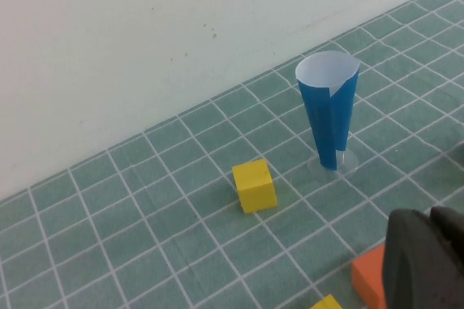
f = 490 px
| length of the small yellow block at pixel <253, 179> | 49 millimetres |
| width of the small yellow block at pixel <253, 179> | 34 millimetres |
